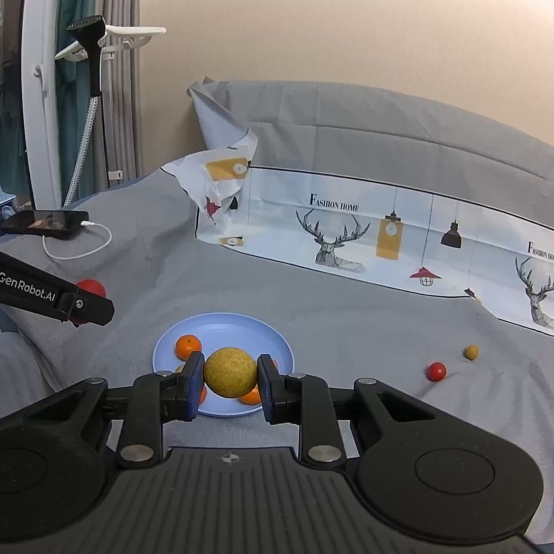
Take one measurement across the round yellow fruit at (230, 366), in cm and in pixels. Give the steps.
True size ≈ 2.1 cm
Endpoints: (230, 347), (230, 398)
Size in the image = 398 - 347 = 51 px
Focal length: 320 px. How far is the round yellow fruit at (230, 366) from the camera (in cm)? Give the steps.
Distance = focal length × true size / size in the image = 320 × 2.1 / 51 = 13.2 cm
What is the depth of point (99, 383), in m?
0.090
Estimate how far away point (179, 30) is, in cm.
84.0
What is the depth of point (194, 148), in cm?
104.5
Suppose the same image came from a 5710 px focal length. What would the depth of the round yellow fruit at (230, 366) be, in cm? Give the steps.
Distance = focal length × true size / size in the image = 5710 × 2.1 / 51 = 235.1 cm
